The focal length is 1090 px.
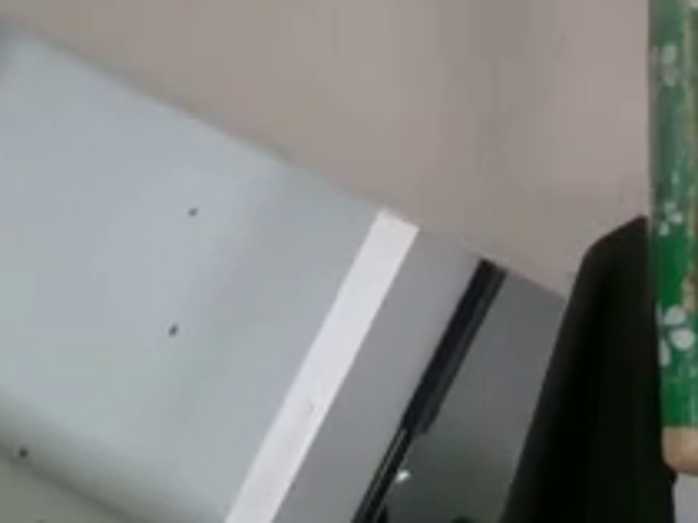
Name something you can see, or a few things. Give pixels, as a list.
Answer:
- chopsticks [693,54]

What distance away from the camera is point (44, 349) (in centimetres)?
61.8

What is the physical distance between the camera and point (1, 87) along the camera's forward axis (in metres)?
0.635

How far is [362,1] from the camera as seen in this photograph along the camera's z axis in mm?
147

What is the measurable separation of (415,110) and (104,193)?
1.605ft

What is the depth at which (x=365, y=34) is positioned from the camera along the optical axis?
0.147 m

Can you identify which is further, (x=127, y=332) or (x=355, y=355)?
(x=127, y=332)

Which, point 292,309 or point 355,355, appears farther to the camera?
point 292,309

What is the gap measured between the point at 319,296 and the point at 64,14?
41.2cm

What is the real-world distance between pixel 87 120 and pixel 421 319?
0.234m

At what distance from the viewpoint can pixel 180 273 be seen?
0.597 m

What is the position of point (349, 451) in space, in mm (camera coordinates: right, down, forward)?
(2, 83, 478)

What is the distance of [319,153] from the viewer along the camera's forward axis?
0.147m

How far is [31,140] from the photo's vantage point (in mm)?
629

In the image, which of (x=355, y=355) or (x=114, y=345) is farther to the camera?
(x=114, y=345)

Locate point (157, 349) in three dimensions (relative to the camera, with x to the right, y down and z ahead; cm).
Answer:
(-9.4, 4.6, 59.8)

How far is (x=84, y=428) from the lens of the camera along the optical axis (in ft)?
2.001

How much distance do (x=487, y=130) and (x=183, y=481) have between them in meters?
0.478
